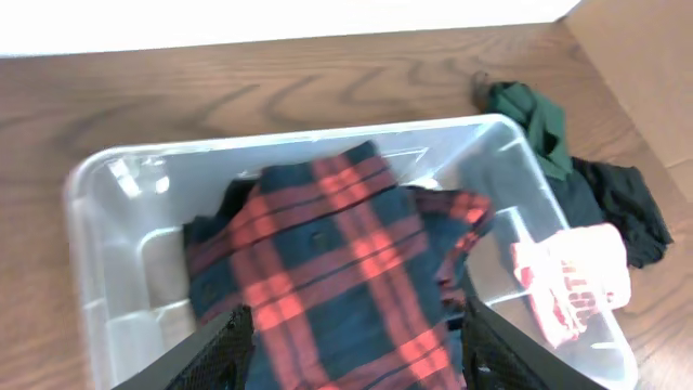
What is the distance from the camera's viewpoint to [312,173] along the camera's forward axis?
0.965 feet

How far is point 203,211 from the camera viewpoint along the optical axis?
0.320 metres

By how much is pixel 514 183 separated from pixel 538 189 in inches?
0.93

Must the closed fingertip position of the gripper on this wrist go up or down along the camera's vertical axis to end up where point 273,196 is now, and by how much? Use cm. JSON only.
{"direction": "up", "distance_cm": 3.3}

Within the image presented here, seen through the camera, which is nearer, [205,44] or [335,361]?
[335,361]

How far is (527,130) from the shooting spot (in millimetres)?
508

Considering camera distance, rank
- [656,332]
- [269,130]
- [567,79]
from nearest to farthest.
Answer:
[269,130] < [656,332] < [567,79]

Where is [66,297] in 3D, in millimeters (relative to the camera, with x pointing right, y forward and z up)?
(-226, 279, -81)

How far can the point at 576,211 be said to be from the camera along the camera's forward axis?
1.653 feet

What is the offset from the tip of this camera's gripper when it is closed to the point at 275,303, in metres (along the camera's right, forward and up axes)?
(-0.051, 0.156, -0.043)

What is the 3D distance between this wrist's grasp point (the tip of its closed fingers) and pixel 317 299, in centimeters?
17.4

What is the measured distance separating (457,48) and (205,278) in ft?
1.889

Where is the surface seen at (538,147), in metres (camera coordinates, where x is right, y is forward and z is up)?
(0.276, 0.507, 0.070)

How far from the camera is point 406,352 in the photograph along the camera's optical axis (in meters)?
0.266

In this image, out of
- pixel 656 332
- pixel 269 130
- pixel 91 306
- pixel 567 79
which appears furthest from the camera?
pixel 567 79

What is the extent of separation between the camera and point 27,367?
256 mm

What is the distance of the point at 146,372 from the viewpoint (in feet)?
0.205

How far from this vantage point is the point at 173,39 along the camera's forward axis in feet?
1.317

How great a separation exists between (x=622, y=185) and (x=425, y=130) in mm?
460

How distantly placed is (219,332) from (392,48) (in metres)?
0.555

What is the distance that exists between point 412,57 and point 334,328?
0.458 meters

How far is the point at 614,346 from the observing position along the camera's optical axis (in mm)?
317

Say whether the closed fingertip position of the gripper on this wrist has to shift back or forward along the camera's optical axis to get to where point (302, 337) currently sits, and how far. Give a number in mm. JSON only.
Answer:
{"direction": "forward", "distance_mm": 153}

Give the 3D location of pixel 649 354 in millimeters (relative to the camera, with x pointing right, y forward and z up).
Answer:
(452, 523, -239)

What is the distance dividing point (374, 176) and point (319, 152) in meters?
0.052

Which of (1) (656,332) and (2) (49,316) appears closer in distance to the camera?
(2) (49,316)

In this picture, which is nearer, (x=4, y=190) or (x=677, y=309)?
(x=4, y=190)
